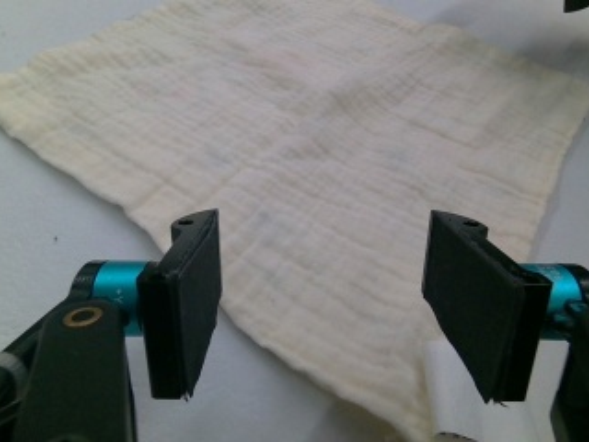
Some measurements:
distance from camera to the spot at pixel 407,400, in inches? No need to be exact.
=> 5 inches
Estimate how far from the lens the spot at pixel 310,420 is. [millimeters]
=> 131 millimeters
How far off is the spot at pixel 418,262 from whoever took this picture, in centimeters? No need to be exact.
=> 18 centimeters
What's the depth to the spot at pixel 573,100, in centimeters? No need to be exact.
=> 28 centimeters
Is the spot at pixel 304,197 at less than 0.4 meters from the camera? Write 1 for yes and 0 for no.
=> 1
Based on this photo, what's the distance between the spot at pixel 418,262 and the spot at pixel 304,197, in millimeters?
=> 60 millimeters
